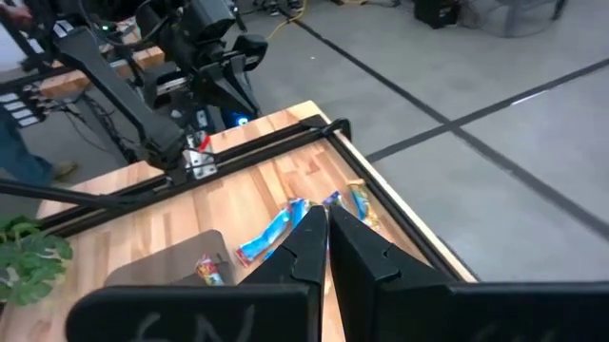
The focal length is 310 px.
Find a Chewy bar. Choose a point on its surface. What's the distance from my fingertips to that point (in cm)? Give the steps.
Where the fingertips would meet: pixel (332, 221), depth ~ 10.9 cm
Chewy bar: pixel (250, 250), depth ~ 55.9 cm
Ahead = object depth - fingertip depth = 55.9 - 10.9 = 45.0 cm
Right of the fingertips ~ -10.3 cm
Down from the fingertips ~ 12.8 cm
Total distance = sqrt(ahead**2 + right**2 + down**2) = sqrt(45.0**2 + (-10.3)**2 + 12.8**2) = 47.9 cm
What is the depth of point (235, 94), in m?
0.390
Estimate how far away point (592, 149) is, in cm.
171.1
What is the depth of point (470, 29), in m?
3.047
